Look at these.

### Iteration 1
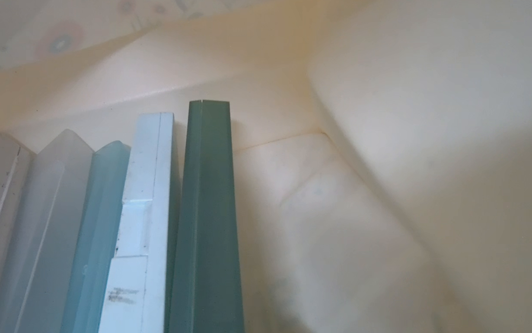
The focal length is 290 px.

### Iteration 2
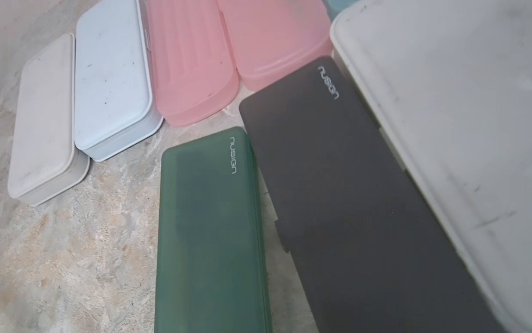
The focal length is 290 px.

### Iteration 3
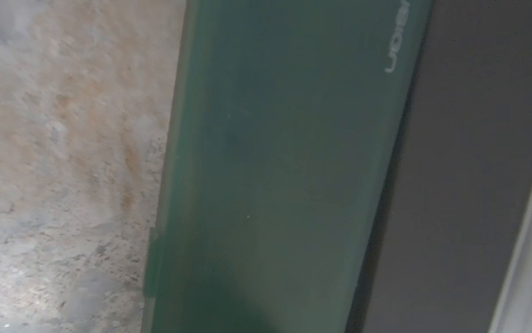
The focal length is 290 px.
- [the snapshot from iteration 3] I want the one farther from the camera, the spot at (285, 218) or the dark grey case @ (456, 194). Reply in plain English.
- That would be the dark grey case @ (456, 194).
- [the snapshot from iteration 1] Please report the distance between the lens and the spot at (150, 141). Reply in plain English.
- About 170 millimetres.
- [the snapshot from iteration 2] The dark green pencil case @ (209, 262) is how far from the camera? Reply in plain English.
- Maybe 169 millimetres.
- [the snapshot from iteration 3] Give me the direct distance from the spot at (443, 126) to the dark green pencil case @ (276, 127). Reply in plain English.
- Around 69 millimetres, point to point.
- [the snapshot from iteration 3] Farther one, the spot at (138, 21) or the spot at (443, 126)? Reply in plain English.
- Looks like the spot at (443, 126).
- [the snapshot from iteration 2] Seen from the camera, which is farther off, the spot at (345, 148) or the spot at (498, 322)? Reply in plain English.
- The more distant is the spot at (345, 148).
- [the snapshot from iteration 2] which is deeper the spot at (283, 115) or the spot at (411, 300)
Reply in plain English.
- The spot at (283, 115) is farther.
